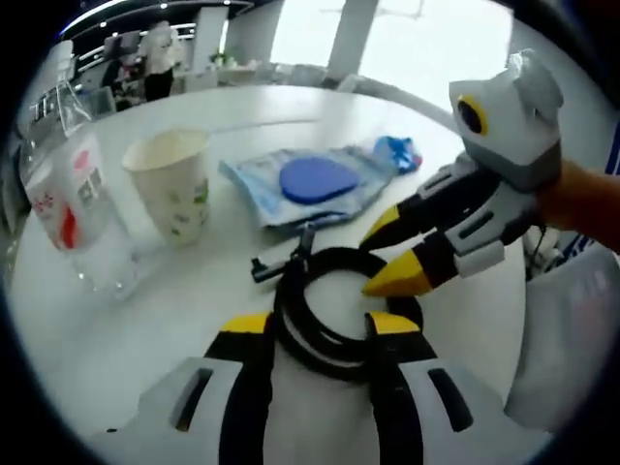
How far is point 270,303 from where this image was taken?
5.18 inches

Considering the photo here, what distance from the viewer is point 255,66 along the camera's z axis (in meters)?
2.040

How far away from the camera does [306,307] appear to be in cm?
12.5

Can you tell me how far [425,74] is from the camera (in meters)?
1.648

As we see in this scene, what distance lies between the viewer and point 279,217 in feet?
0.557

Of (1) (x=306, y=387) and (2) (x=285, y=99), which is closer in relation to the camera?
(1) (x=306, y=387)

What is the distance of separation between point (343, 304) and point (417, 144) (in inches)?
22.60

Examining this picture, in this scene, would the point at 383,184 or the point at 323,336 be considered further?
the point at 383,184

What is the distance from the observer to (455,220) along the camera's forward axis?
0.110 metres

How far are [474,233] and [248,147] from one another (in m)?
0.303

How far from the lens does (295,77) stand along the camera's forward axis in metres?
2.067

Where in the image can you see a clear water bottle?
(69, 213)

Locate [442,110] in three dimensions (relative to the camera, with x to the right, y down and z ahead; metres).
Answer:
(1.387, -1.309, 1.718)

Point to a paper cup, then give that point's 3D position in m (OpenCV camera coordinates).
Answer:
(174,184), at (-0.088, -0.027, 0.102)

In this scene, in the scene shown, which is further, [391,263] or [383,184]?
[383,184]

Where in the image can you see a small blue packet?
(395,152)

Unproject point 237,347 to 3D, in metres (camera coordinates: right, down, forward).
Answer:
(-0.034, 0.050, 0.071)

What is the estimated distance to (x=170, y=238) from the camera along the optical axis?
13.3cm

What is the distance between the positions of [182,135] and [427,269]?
202mm

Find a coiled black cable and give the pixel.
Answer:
[339, 256]

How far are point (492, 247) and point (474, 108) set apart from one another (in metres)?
0.076

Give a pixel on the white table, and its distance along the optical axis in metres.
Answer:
[195,106], 0.447 metres

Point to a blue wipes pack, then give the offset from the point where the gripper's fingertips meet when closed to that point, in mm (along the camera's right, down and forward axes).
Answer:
(315, 181), offset (-1, -102, 103)
